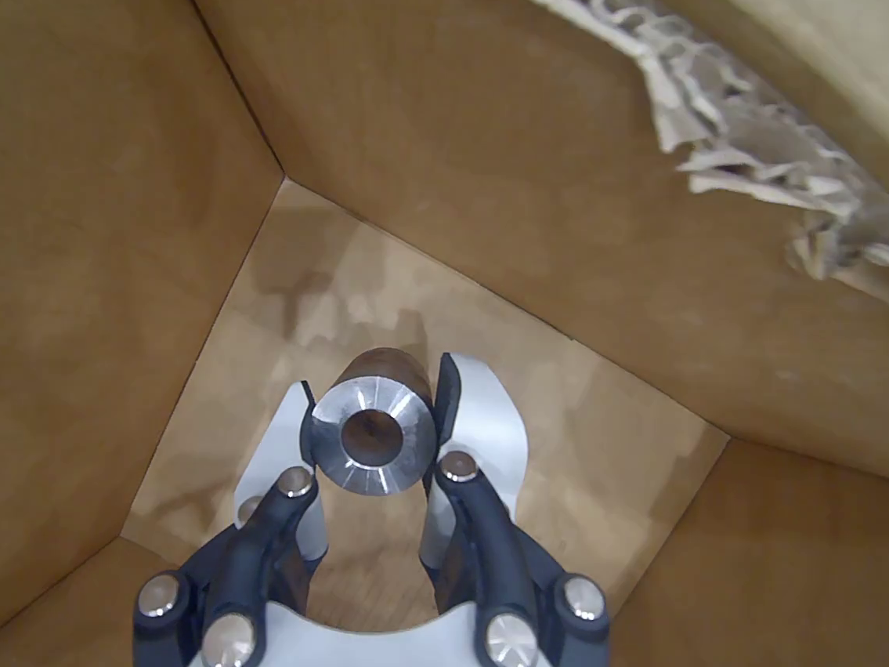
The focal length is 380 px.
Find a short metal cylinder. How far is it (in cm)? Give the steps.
Location: (372, 431)
Endpoints: (312, 421), (432, 421)
Apparent size = 432 - 312 = 120 px
Actual size ≈ 3.4 cm
Distance from the camera = focal length * actual size / apparent size = 380 * 3.4 / 120 = 10.8 cm
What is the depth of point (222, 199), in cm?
14.5
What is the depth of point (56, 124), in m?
0.071
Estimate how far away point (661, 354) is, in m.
0.153
